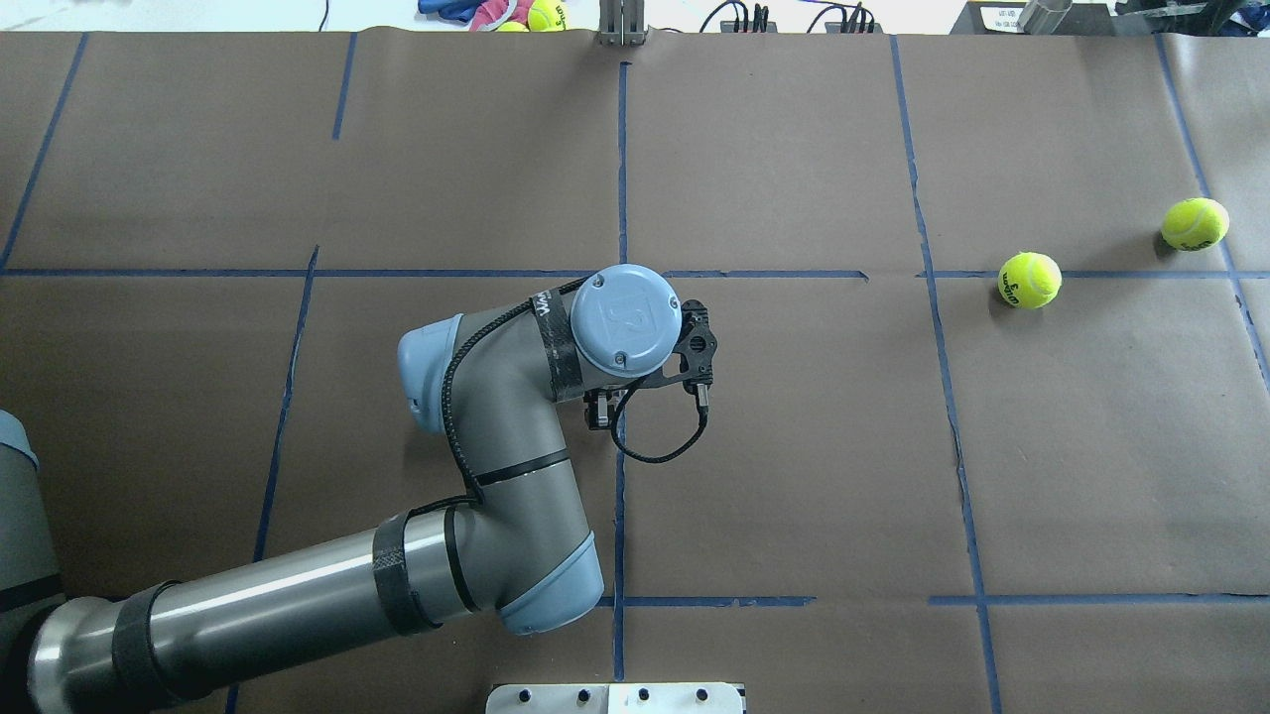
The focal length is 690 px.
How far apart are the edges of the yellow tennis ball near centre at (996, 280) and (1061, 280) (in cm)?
6.9
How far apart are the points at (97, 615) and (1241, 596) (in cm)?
107.3
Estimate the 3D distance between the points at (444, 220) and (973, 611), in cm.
79.3
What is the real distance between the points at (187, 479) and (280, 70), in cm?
59.8
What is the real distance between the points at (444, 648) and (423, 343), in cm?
43.1
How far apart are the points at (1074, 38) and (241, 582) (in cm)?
125.3
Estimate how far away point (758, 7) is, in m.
1.128
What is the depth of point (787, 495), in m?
0.796
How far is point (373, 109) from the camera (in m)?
0.978
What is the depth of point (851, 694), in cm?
72.7
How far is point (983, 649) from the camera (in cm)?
74.0
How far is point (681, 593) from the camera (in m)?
0.761
